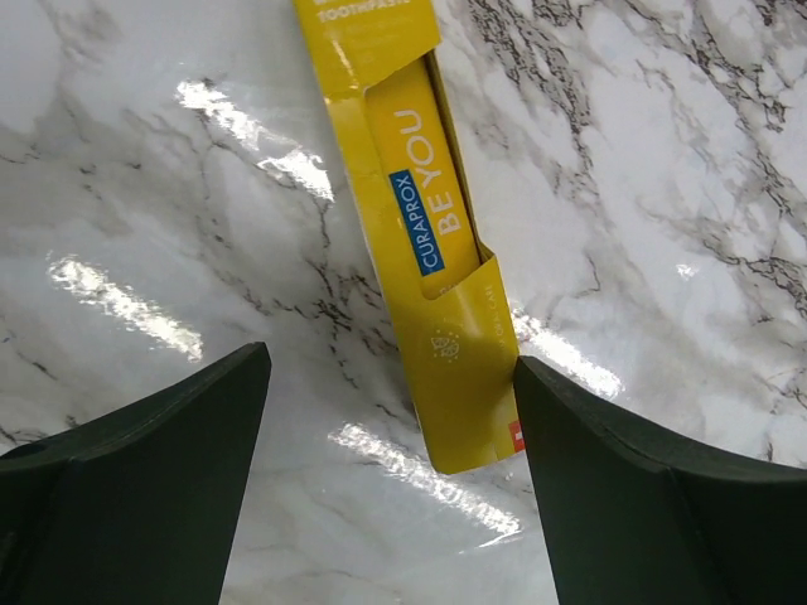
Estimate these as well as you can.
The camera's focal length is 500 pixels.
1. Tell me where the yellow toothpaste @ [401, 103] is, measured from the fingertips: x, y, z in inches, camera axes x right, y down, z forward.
[0.2, -3.1, -0.3]
